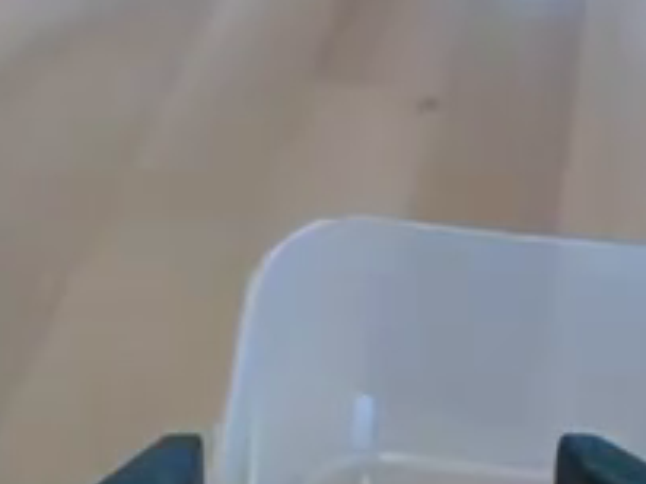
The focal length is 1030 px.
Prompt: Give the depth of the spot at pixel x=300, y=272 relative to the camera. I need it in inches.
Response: 12.7

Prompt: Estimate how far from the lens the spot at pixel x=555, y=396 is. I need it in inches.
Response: 11.6

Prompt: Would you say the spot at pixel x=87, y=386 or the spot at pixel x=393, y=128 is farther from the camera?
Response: spot at pixel x=393, y=128

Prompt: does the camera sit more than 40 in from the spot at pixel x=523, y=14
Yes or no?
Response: No.

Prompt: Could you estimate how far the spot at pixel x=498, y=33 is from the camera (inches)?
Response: 16.1

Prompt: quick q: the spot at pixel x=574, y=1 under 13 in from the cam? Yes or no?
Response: No.

